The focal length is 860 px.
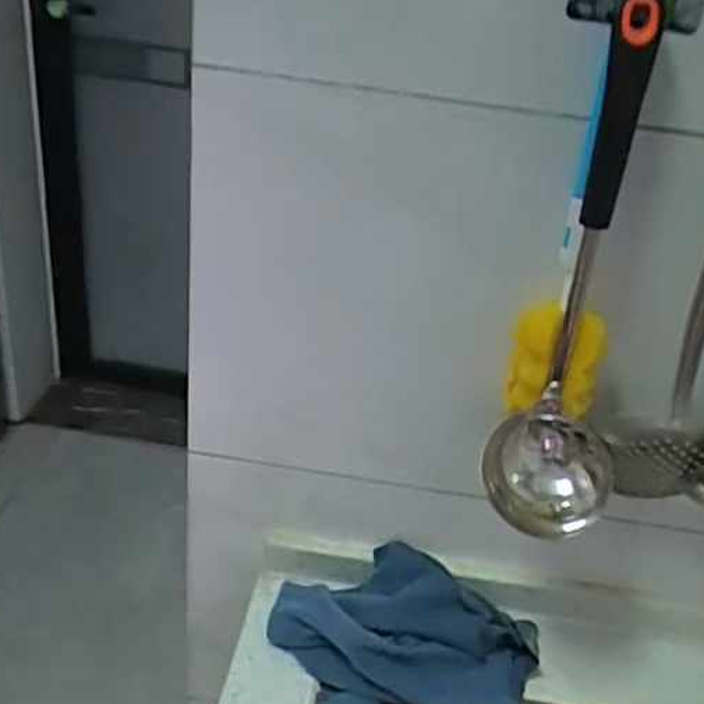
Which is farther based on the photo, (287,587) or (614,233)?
(287,587)

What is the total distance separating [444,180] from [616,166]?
226 millimetres

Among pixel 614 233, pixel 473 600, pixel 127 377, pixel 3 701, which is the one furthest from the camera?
pixel 127 377

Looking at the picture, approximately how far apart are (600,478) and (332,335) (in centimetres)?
45.7

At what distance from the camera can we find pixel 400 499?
0.743 m

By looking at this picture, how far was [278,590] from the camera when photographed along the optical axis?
0.698 meters

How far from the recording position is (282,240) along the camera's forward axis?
821 mm

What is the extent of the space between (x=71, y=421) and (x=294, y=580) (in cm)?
168.8

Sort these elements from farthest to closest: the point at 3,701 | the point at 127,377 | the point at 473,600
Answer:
the point at 127,377, the point at 3,701, the point at 473,600

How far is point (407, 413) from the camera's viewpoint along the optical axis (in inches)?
41.64

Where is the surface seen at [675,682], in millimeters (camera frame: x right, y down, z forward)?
(255, 260, 680)

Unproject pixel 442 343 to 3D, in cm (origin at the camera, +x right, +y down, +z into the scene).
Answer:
(9.9, -0.9, 93.9)

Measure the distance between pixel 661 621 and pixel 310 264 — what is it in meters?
0.448

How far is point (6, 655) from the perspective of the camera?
1549 millimetres

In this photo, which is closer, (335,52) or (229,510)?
(335,52)

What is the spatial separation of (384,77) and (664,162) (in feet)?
0.672

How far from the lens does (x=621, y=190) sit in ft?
1.651

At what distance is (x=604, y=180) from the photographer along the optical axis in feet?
1.648

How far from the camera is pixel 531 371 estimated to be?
560 mm

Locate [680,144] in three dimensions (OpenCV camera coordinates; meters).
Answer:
(0.200, -0.127, 0.519)

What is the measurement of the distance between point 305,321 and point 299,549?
305 millimetres

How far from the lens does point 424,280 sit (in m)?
0.856

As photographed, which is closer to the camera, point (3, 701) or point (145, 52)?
point (3, 701)
